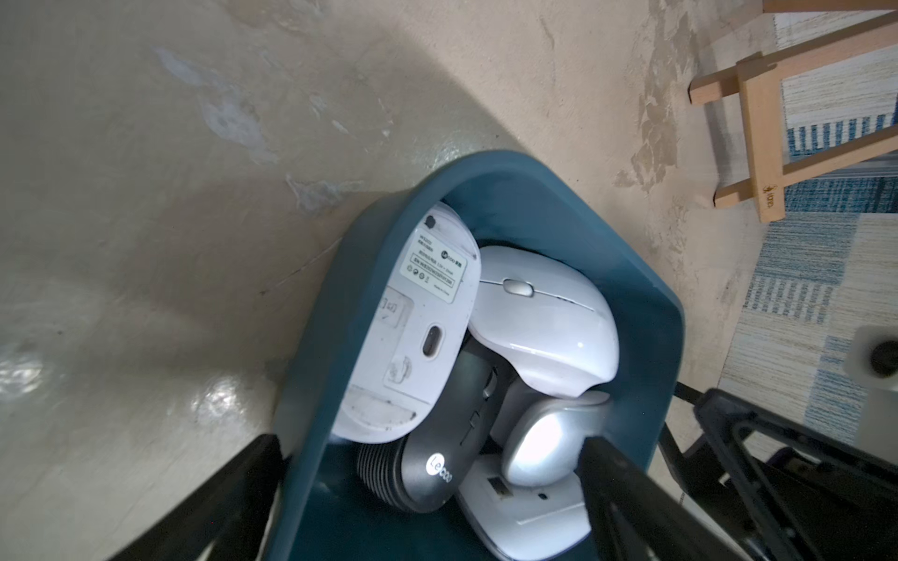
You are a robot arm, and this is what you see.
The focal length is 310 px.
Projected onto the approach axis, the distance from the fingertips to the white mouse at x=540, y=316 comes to six centimetres.
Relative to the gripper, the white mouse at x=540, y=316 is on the right.
